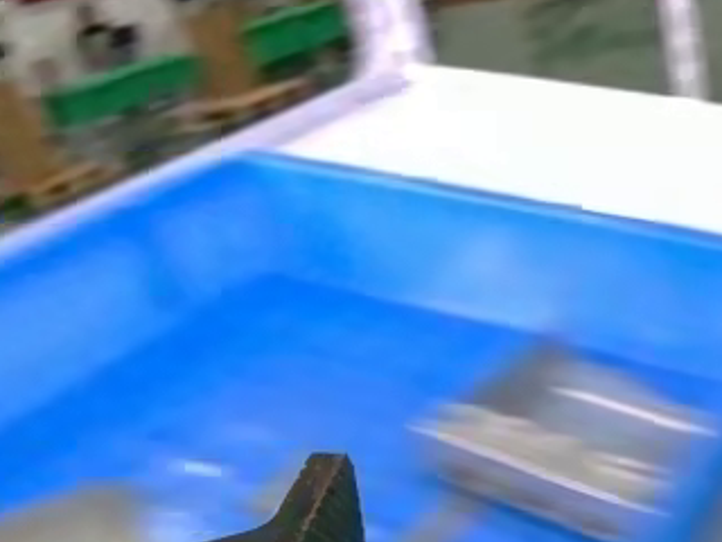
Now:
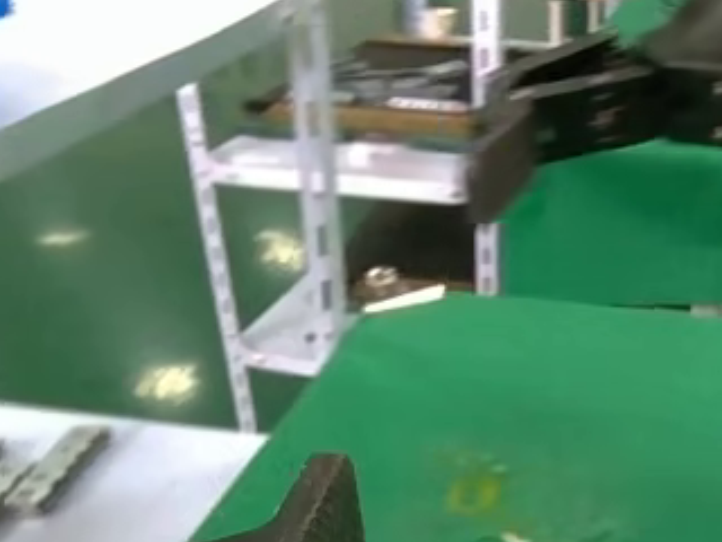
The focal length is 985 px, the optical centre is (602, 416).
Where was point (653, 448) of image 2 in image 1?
out of view
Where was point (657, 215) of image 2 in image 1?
out of view
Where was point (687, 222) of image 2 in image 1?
out of view
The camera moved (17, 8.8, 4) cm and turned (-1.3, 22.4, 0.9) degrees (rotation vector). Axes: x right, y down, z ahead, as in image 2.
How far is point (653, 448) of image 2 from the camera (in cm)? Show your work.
Same point in image 1: out of view, so can't triangulate
Depth by eye ≈ 73.8 cm
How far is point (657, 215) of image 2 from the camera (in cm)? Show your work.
Same point in image 1: out of view, so can't triangulate
Depth by eye ≈ 143.9 cm
